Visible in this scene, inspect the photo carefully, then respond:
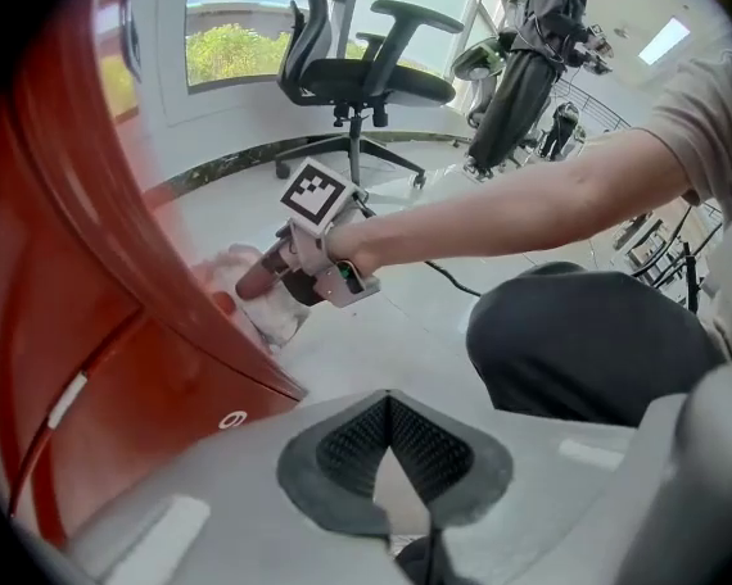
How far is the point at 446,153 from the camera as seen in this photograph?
1464 millimetres

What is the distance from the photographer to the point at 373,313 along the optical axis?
0.423 metres

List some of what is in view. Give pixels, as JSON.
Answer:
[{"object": "black office chair", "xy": [357, 78]}, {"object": "window", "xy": [240, 30]}]

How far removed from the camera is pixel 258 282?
218mm

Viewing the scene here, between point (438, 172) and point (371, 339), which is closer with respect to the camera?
point (371, 339)

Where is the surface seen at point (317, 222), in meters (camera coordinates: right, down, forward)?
(-0.048, -0.069, 0.185)

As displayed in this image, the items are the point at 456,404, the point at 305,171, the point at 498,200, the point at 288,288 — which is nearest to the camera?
the point at 498,200

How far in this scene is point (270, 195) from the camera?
2.141ft

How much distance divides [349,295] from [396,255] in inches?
2.73

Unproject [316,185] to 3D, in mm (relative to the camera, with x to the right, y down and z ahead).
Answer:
(-52, -109, 184)

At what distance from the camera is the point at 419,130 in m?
1.481

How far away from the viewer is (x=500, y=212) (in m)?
0.154

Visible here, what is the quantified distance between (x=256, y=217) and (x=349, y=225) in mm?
524

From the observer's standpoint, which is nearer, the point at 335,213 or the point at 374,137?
the point at 335,213

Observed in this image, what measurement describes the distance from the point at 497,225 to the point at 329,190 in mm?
171

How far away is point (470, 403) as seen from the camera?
321 millimetres

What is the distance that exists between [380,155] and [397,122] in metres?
0.940

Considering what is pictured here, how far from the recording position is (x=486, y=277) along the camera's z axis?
53.9 centimetres
